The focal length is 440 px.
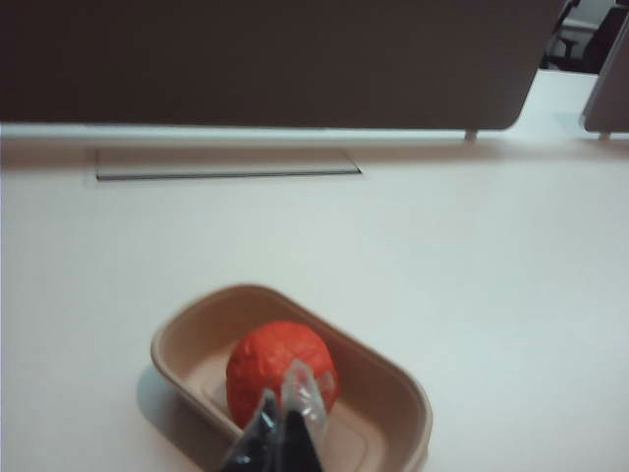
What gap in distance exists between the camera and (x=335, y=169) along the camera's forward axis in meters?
0.697

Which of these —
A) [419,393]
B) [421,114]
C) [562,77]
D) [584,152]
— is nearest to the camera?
[419,393]

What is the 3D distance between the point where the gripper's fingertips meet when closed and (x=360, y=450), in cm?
23.6

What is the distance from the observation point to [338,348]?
33.1 cm

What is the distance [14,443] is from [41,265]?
188mm

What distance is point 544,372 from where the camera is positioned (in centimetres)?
39.6

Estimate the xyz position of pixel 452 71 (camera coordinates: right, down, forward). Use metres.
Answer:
(0.227, -0.290, 0.783)

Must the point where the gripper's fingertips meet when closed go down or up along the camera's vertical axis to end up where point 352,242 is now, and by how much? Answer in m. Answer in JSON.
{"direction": "up", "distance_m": 0.032}

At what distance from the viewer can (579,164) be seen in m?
0.882

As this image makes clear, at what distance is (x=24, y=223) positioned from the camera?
1.530 feet

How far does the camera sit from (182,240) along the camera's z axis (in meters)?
0.483

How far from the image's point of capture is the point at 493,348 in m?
0.411

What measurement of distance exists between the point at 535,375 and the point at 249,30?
0.551 metres

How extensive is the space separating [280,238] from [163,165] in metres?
0.229

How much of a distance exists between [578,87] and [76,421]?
1.813 metres

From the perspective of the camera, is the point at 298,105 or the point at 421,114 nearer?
the point at 298,105

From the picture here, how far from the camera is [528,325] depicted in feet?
1.463

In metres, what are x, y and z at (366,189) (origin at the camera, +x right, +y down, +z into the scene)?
(0.063, -0.070, 0.652)

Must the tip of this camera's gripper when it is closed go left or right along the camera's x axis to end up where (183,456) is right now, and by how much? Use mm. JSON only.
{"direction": "left", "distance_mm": 80}

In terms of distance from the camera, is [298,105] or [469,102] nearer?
[298,105]

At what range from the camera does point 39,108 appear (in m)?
0.595

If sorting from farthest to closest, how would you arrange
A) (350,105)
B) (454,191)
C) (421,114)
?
1. (421,114)
2. (350,105)
3. (454,191)

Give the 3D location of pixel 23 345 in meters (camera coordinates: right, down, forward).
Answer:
(-0.227, 0.082, 0.339)

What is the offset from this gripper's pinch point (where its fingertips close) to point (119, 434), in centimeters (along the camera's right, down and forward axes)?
(-12.4, 9.1, 19.8)

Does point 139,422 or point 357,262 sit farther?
point 357,262

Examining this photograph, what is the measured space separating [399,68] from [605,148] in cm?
57.4

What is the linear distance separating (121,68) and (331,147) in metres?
0.338
